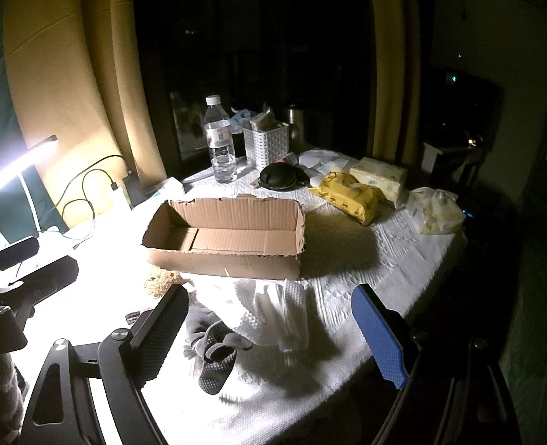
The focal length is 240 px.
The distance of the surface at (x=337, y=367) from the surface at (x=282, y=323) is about ninety-six millimetres.
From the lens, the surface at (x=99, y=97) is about three hundred thirty-one millimetres away.
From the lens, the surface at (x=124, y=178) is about four hundred sixty-five millimetres away.
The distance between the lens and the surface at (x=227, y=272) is three hundred sixty-one millimetres.
